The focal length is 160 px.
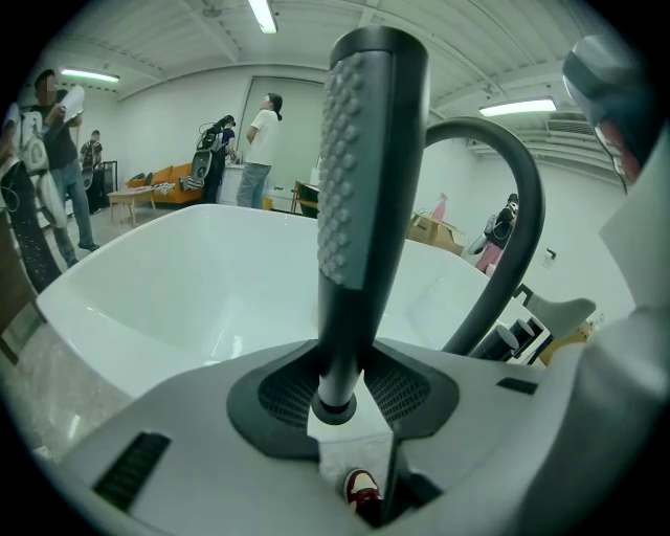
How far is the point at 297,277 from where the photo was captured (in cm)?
78.0

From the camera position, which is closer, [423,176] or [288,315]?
[288,315]

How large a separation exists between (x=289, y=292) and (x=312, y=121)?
9.835 ft

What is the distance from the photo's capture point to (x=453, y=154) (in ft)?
8.098

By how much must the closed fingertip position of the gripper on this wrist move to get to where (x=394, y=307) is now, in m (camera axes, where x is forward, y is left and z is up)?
(0.803, -0.340, -0.200)

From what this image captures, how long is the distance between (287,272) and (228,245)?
0.315 metres

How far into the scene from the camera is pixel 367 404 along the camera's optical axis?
454 millimetres

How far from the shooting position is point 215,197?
1924 mm

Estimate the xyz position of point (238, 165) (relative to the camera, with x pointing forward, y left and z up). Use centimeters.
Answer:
(188.1, 145.0, 147.2)

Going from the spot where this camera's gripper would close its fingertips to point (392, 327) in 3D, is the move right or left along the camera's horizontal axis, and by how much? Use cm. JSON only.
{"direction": "right", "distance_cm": 30.5}

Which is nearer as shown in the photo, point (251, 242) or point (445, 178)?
point (251, 242)

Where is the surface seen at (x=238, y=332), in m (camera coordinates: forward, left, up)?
(0.592, 0.427, -0.290)

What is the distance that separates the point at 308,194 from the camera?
6.719ft

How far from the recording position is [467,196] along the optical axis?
2867 millimetres

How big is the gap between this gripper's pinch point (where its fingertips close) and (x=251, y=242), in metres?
0.728

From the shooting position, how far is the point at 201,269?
1.833 ft

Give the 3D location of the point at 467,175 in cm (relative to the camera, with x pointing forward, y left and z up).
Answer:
(265.5, -292.3, 202.8)

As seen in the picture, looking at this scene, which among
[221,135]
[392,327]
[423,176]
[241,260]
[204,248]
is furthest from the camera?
[423,176]

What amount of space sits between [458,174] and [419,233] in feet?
6.616

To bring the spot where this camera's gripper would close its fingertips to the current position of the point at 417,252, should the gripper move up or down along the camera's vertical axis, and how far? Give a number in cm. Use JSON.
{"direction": "up", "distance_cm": 12.6}

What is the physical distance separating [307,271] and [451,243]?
94.11 inches

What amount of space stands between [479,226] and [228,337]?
416.3cm

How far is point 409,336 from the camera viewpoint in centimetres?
80.0

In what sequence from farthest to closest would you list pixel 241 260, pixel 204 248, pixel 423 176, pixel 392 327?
pixel 423 176 > pixel 392 327 > pixel 241 260 > pixel 204 248

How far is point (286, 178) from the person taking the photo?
8.550 feet

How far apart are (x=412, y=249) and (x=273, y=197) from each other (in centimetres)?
262.7
